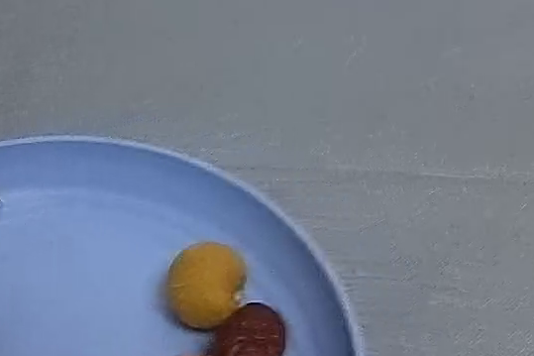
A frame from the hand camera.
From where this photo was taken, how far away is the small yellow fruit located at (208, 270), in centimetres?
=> Around 23.6 centimetres.
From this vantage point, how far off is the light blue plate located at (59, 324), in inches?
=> Approximately 9.6 inches.
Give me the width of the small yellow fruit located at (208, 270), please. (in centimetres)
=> 2.4 centimetres or so.
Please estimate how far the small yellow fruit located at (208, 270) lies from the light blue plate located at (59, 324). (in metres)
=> Best guess: 0.052 metres.
